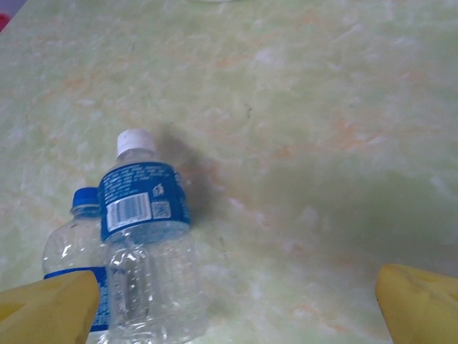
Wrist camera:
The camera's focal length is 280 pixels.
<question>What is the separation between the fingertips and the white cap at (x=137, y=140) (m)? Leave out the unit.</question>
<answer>0.167</answer>
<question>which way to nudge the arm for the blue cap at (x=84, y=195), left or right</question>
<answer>left</answer>
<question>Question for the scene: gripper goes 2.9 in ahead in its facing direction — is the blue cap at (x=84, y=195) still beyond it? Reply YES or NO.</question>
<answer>YES</answer>
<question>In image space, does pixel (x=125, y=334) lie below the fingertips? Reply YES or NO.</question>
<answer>YES</answer>
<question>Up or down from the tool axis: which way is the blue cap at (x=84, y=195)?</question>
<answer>down</answer>
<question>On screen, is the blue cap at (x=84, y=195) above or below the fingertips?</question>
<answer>above</answer>
